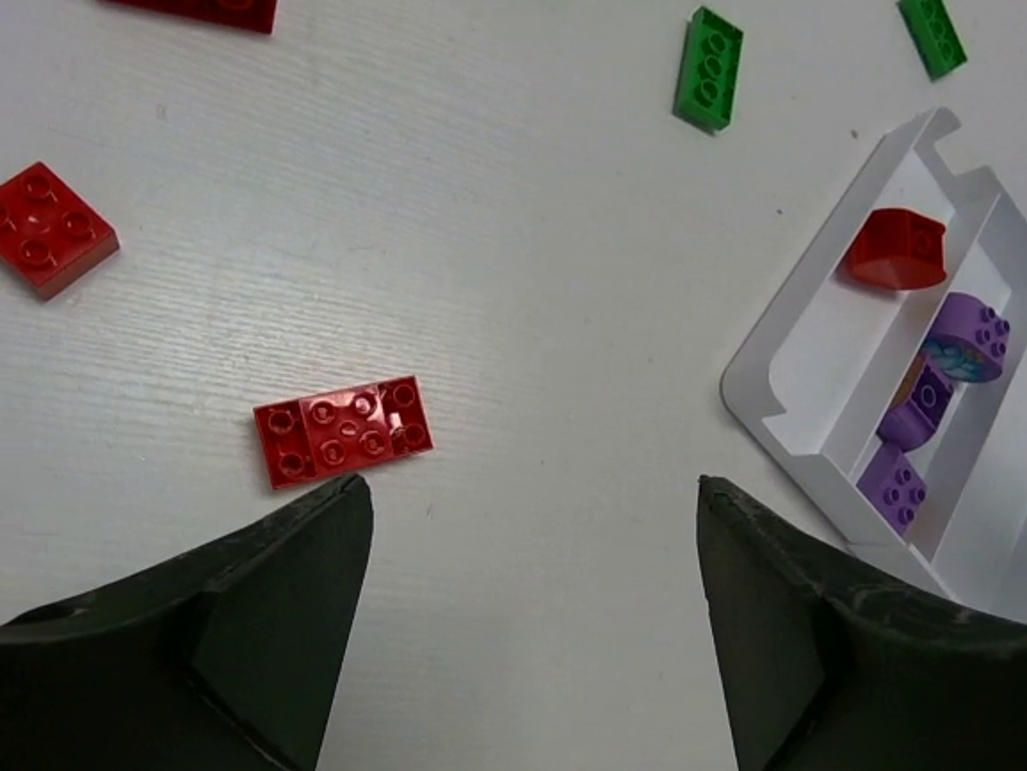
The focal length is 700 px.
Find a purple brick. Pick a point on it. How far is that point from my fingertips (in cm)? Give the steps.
Where the fingertips would meet: pixel (531, 491), depth ≈ 14.9 cm
Purple brick: pixel (892, 485), depth ≈ 40.5 cm
Forward = object depth - fingertip depth = 40.5 - 14.9 = 25.6 cm
Right of the fingertips ≈ 20.1 cm
Down from the fingertips ≈ 2.5 cm
Total distance = √(forward² + right² + down²) = √(25.6² + 20.1² + 2.5²) = 32.6 cm
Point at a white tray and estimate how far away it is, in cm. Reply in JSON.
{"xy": [1010, 467], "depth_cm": 49.3}
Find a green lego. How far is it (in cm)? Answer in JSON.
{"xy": [709, 66], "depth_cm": 40.0}
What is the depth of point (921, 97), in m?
0.50
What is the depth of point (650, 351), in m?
0.36
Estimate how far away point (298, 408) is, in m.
0.26
